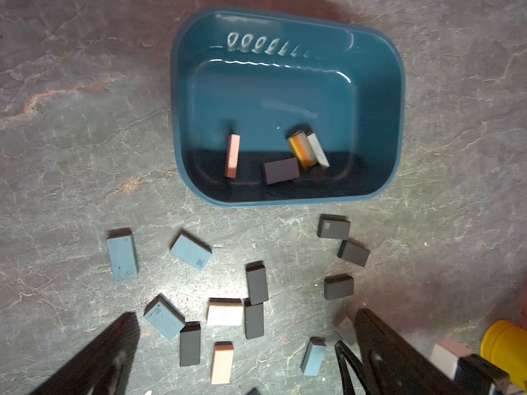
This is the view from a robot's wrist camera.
Scanning this photo from bottom to top, which of the pale blue eraser near (120, 244) or the orange eraser near (234, 139) do you reach last? Format: JSON
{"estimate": "the orange eraser"}

When passing the pale blue eraser near (120, 244) over to the grey-blue eraser near (315, 351), does the object travel rightward in the photo? Format: JSON
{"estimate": "yes"}

From the camera's view, does putting your hand on the left side of the orange eraser near (234, 139) and pushing move the orange eraser near (234, 139) toward the grey-blue eraser near (315, 351)? Format: JSON
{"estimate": "yes"}

Swiping on a touchscreen showing this image from the orange eraser near (234, 139) straight over to the pale blue eraser near (120, 244), would the swipe go right or left? Format: JSON
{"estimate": "left"}

